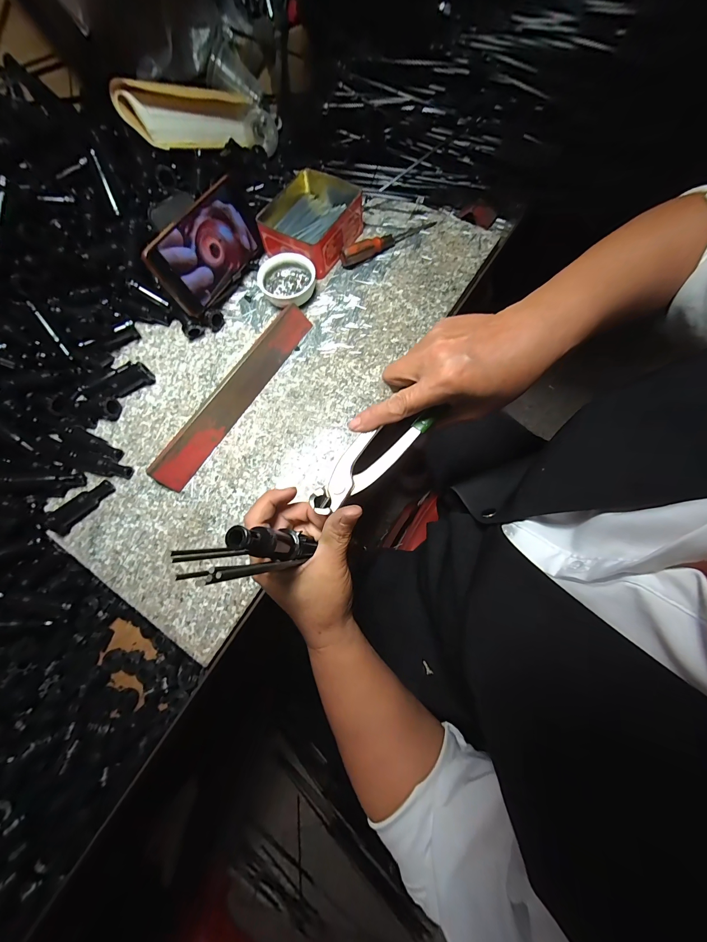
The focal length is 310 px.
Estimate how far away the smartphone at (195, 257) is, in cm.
38.2
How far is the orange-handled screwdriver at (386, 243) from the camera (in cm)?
42.7
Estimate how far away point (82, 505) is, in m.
0.32
